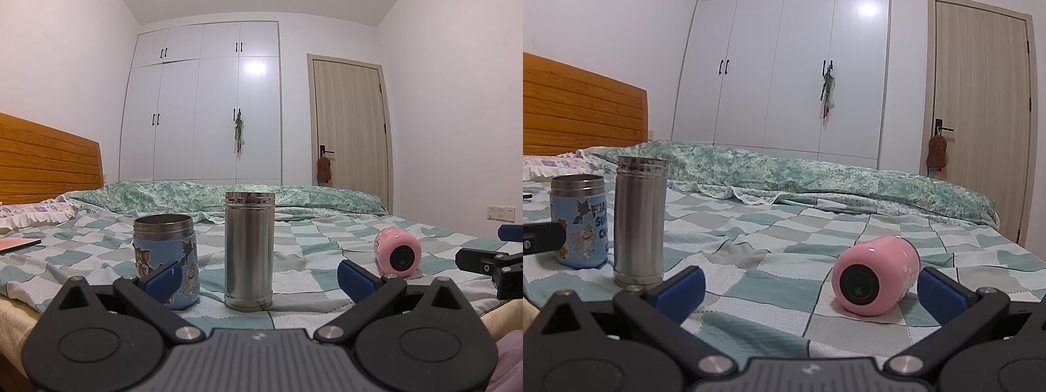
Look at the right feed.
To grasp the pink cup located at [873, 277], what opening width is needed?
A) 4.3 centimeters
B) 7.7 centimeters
B
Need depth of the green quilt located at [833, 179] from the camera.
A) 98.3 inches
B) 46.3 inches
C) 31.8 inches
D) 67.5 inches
B
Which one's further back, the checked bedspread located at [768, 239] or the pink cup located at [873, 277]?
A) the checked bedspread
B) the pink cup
A
